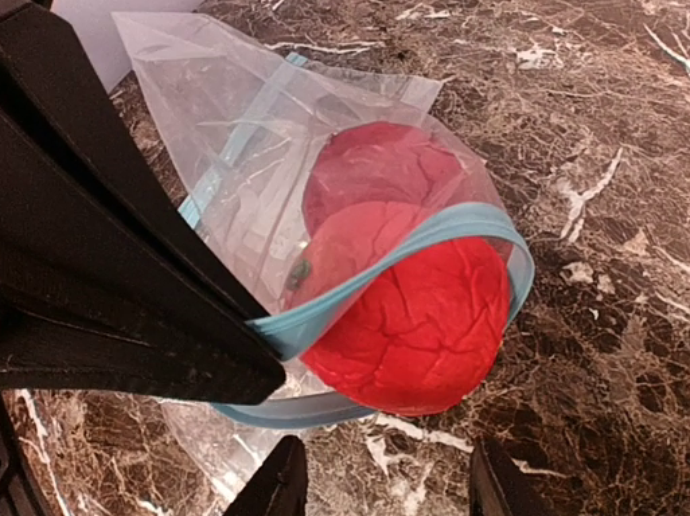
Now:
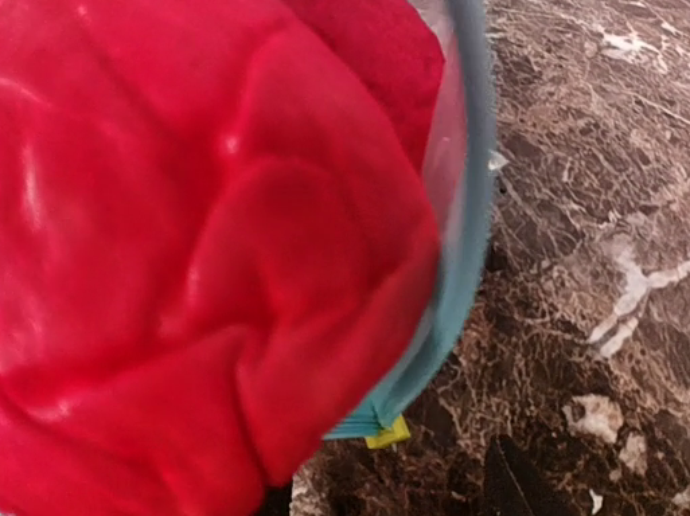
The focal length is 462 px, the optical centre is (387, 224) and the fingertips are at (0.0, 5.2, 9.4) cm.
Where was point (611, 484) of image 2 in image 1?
[599, 302]
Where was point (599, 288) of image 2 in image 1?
[557, 209]
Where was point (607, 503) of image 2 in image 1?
[600, 312]
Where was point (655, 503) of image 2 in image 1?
[626, 305]
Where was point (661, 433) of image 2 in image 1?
[615, 270]
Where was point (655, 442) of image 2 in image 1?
[614, 275]
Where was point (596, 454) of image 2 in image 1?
[585, 290]
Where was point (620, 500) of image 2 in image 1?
[607, 309]
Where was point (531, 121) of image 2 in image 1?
[491, 130]
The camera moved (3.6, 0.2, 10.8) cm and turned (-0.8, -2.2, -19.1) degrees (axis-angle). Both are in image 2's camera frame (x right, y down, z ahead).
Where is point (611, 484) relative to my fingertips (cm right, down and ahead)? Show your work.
Match in image 1: (599, 302)
Lens distortion: too large to triangulate
Depth by eye ≈ 9.4 cm
Right of the camera ≈ 5.7 cm
Down from the camera ≈ 6.6 cm
From the fingertips = (right, down, depth) - fingertips = (5.7, 6.6, 9.4) - (0.0, 5.2, 9.4) = (5.7, 1.4, 0.0) cm
Is that point where the fingertips would close? no
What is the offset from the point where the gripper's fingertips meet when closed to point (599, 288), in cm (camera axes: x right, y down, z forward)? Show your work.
Match in image 1: (557, 209)
Lens distortion: too large to triangulate
Depth by eye ≈ 12.3 cm
Right of the camera ≈ 6.1 cm
Down from the camera ≈ 1.9 cm
From the fingertips = (right, down, depth) - fingertips = (6.1, 1.9, 12.3) - (0.0, 5.2, 9.4) = (6.1, -3.3, 2.9) cm
Is that point where the fingertips would close? no
